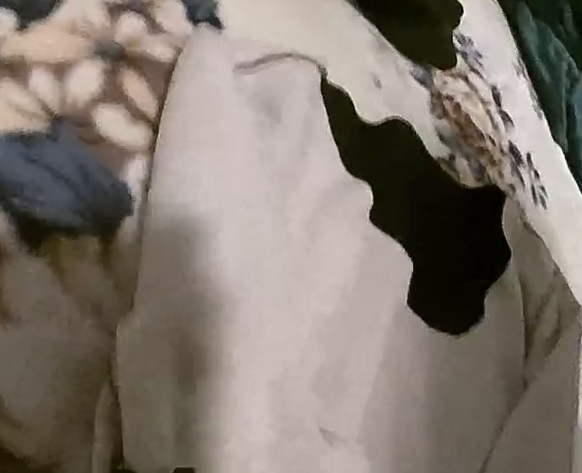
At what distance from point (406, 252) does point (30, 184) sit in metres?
0.160

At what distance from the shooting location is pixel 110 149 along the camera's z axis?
0.151m

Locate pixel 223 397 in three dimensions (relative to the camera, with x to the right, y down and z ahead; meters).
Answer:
(-0.018, 0.043, 0.136)

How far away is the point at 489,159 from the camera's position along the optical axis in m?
0.357

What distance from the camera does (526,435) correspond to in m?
0.255

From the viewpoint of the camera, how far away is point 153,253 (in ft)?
0.472

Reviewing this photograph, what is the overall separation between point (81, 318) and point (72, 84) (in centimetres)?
7.6

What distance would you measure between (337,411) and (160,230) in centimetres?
8.6

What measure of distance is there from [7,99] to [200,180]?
6.4 cm

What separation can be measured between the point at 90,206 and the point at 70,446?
6.7cm

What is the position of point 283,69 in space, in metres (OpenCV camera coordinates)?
(0.000, -0.072, 0.218)

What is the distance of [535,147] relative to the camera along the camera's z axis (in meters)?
0.441

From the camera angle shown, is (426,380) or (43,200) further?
(426,380)

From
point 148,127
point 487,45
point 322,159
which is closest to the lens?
point 148,127

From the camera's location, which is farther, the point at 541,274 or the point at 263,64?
the point at 541,274

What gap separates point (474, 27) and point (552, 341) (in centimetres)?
29.6

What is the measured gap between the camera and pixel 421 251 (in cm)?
23.9

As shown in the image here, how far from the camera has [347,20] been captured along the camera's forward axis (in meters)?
0.293

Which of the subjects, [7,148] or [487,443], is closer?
[7,148]

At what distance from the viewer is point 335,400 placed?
0.571 ft

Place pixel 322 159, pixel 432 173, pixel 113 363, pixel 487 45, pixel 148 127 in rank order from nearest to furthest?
pixel 113 363, pixel 148 127, pixel 322 159, pixel 432 173, pixel 487 45

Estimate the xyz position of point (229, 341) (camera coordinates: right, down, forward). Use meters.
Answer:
(-0.017, 0.030, 0.145)

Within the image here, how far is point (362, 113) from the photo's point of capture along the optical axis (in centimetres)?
26.2
